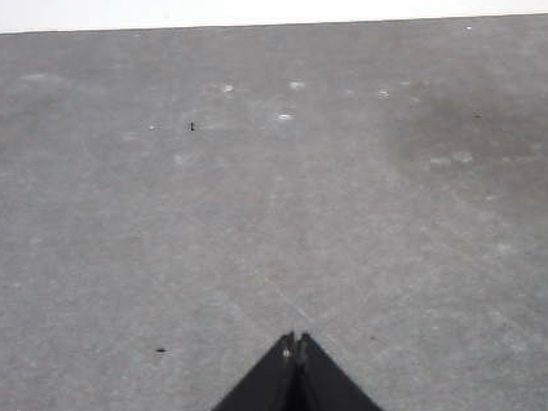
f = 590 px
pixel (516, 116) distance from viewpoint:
47.9cm.
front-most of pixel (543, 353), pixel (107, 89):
Pixel (543, 353).
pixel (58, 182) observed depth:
40.9cm.
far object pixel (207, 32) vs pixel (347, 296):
Pixel (207, 32).
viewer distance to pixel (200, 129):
47.3cm.
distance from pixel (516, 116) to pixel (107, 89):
35.8cm.
